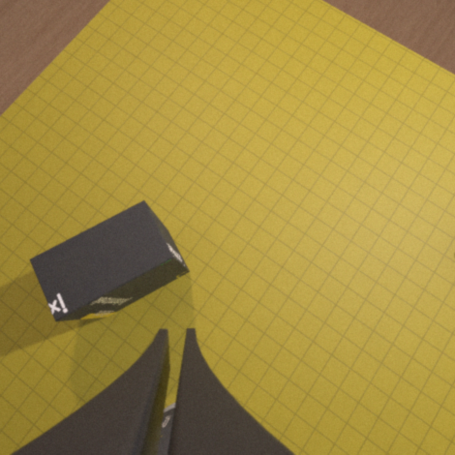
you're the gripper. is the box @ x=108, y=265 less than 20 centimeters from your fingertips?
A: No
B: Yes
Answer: B: Yes
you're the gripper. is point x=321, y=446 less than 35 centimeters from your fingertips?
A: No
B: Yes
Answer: B: Yes
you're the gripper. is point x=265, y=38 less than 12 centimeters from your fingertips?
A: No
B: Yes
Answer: A: No
